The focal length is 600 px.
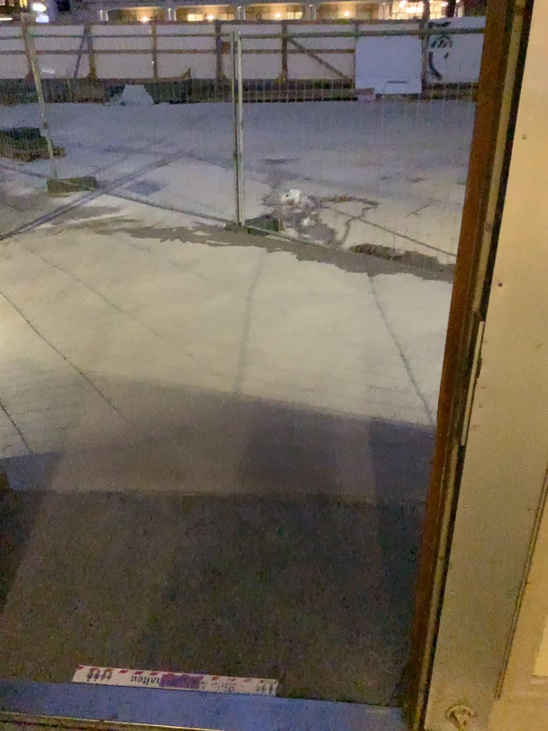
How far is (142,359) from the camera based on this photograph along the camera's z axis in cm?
349

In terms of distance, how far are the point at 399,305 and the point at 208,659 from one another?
9.91 ft

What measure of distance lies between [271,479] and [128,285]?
2922 mm

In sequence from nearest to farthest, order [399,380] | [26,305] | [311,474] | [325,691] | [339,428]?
[325,691] → [311,474] → [339,428] → [399,380] → [26,305]

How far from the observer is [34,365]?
3451 mm

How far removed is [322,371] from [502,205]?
248 cm

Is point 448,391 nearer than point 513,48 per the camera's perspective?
No

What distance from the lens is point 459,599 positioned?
1.15 metres

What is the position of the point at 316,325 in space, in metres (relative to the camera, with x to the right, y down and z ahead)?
(0.29, -0.21, 3.92)

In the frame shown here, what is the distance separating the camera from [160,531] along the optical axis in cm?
209

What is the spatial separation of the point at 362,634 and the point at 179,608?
0.53 m

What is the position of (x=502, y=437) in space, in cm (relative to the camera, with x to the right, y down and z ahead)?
(37, 13, 98)

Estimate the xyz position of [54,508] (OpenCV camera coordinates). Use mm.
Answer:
(-799, 551, 2211)

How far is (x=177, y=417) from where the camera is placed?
2844 mm

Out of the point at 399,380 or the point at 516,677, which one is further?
the point at 399,380

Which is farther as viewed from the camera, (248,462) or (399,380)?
(399,380)

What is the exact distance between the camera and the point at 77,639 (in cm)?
169

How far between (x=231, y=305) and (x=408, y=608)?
9.49 feet

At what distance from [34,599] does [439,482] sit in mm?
1344

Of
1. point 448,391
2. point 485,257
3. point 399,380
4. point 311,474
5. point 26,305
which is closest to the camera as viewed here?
point 485,257

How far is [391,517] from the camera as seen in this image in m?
2.15

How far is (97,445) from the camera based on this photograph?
261 centimetres

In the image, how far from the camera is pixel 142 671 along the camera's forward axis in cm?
160
